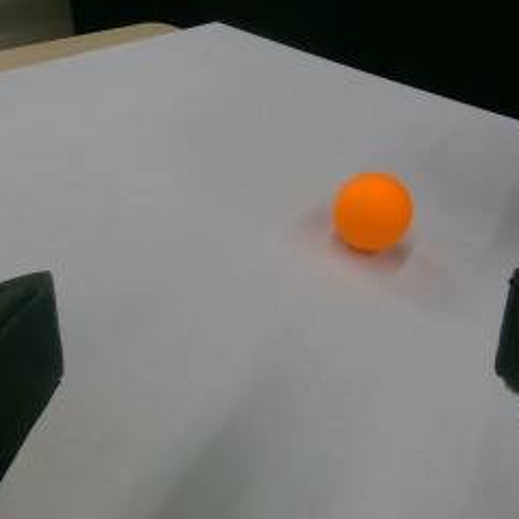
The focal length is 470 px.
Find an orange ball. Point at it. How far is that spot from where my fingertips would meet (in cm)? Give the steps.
Where the fingertips would meet: at (271, 290), depth ≈ 11.4 cm
Orange ball: at (373, 204), depth ≈ 23.0 cm
Forward = object depth - fingertip depth = 23.0 - 11.4 = 11.6 cm
Right of the fingertips ≈ 6.0 cm
Down from the fingertips ≈ -3.5 cm
Distance = √(forward² + right² + down²) = √(11.6² + 6.0² + (-3.5)²) = 13.5 cm
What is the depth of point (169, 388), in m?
0.178
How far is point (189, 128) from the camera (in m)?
0.342
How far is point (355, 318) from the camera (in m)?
0.215
